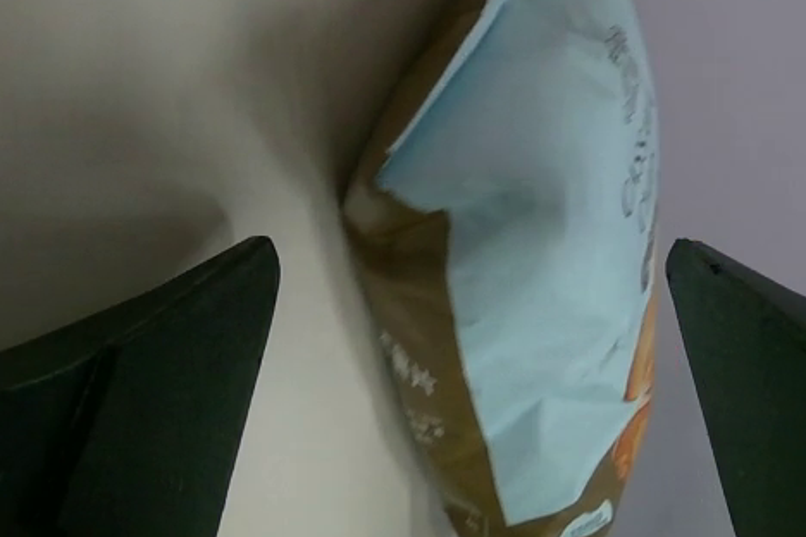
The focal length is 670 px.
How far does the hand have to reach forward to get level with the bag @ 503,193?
0.014 m.
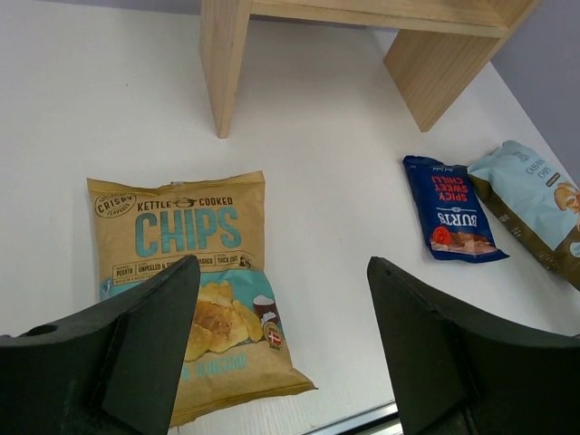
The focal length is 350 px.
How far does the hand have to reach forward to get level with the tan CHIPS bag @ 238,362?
0.031 m.
